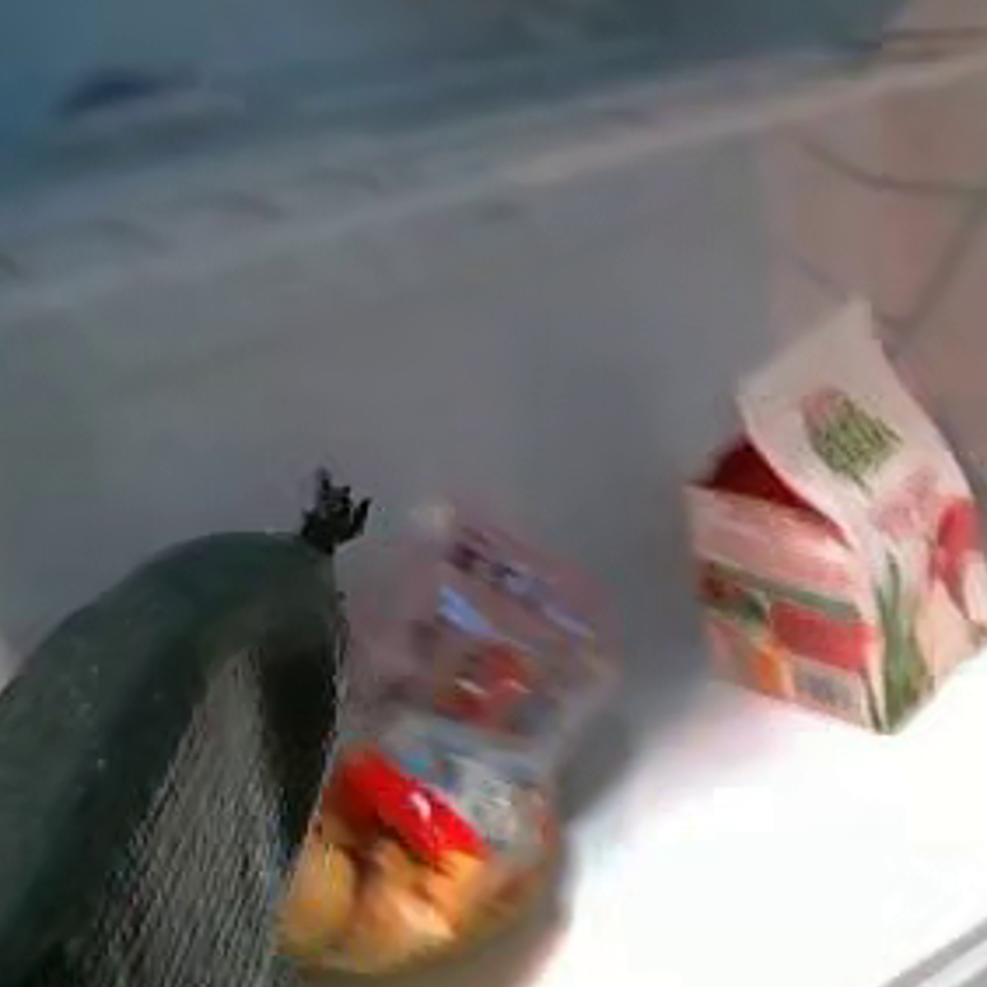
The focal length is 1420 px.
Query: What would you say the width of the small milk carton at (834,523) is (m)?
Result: 0.089
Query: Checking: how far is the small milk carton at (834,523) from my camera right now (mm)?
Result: 395
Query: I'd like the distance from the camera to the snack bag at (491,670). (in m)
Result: 0.379
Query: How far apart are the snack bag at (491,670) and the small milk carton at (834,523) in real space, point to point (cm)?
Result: 10.2
